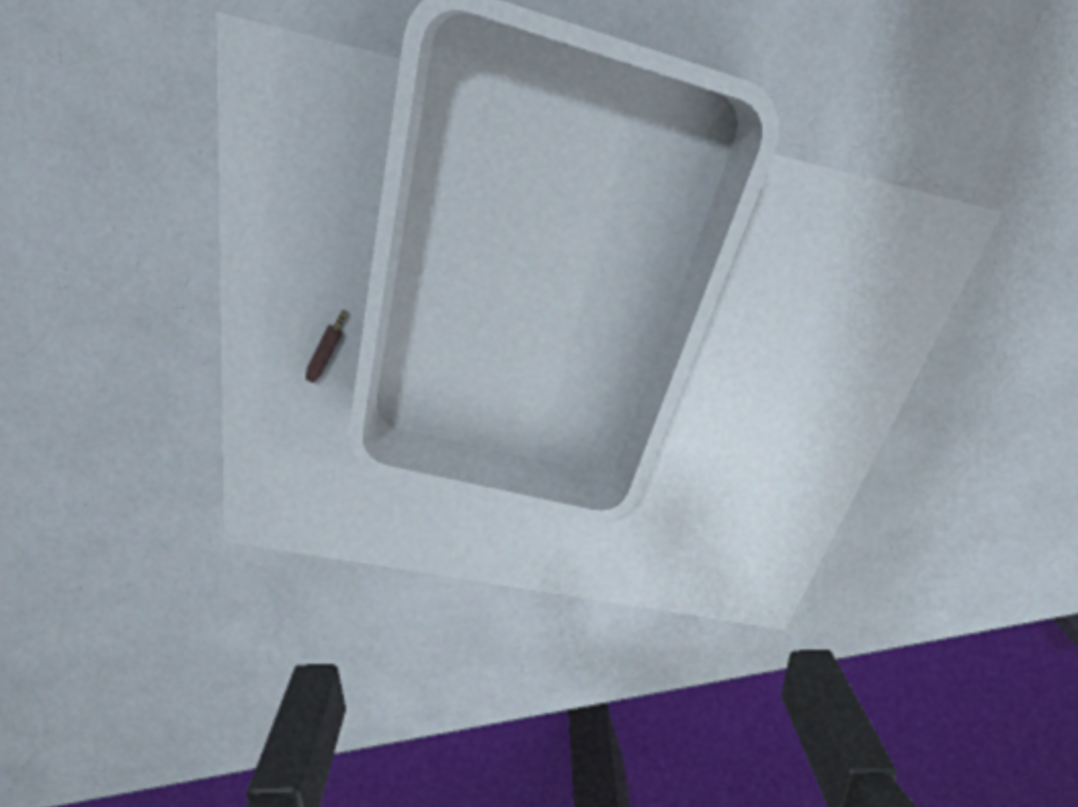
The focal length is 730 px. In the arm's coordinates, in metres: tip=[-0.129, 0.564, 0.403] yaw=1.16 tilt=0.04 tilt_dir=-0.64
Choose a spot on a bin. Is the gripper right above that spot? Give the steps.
Bin: pixel (546, 252)
Where the gripper would land: (540, 274)
Offset right in the picture ≈ 0.003 m
Offset up in the picture ≈ 0.012 m
Picture right, in the arm's axes = (cos(yaw), sin(yaw)) = (cos(1.16), sin(1.16)) = (0.399, 0.917)
Picture up, in the arm's axes = (-sin(yaw), cos(yaw)) = (-0.917, 0.399)
Move = offset right * picture right + offset up * picture up = 0.003 * (0.399, 0.917) + 0.012 * (-0.917, 0.399) = (-0.010, 0.008) m
New position = tip + move = (-0.129, 0.564) + (-0.010, 0.008) = (-0.139, 0.572) m
Distance to move = sqrt((-0.010)^2 + 0.008^2) = 0.013 m
Lined up (within 0.02 m)? 0.013 < 0.02, so yes
